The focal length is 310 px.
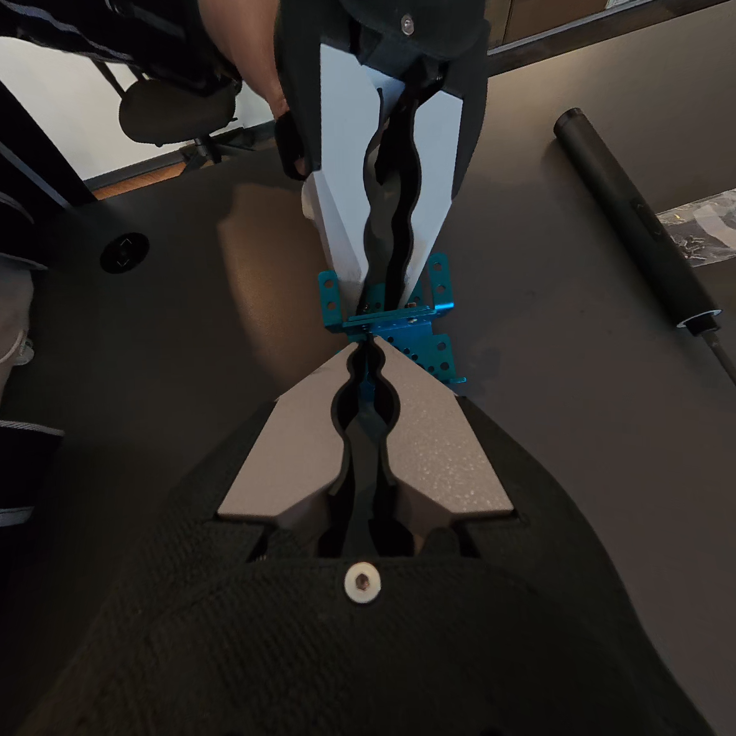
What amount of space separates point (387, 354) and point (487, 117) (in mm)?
222

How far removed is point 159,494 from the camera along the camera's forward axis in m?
0.15

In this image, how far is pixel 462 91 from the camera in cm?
13.8

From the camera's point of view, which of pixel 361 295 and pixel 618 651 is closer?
pixel 618 651

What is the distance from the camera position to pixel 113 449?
0.16 m

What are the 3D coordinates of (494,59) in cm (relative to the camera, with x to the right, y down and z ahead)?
(82.9, -202.5, 202.6)

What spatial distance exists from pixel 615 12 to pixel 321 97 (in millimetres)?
3415

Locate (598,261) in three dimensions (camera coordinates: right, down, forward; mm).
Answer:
(128, -59, 172)

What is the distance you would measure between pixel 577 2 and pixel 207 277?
10.485ft

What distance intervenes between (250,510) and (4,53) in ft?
8.56

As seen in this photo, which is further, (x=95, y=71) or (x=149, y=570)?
(x=95, y=71)

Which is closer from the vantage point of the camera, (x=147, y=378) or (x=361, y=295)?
(x=361, y=295)

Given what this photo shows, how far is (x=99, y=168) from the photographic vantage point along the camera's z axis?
6.218 feet

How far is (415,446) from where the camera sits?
80mm

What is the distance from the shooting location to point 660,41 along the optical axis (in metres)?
0.23

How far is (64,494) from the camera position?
15.6 centimetres

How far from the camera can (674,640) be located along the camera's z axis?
0.365 feet

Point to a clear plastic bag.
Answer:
(701, 231)
